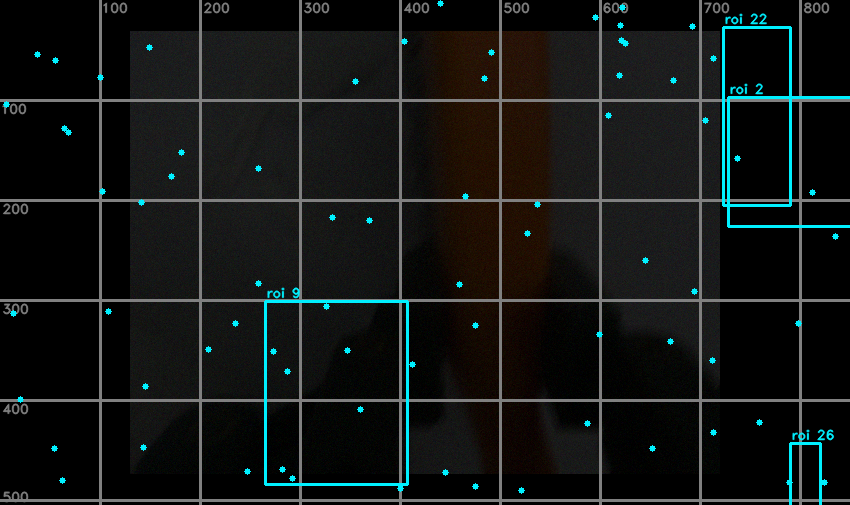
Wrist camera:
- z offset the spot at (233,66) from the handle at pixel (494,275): 7.9 centimeters
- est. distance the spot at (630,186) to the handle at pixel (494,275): 12.7 centimeters
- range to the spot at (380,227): 16.5 centimeters
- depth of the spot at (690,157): 18.4 centimeters
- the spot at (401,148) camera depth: 16.8 centimeters
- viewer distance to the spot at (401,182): 16.7 centimeters
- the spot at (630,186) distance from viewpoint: 18.0 centimeters
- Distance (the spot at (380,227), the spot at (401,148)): 3.3 centimeters
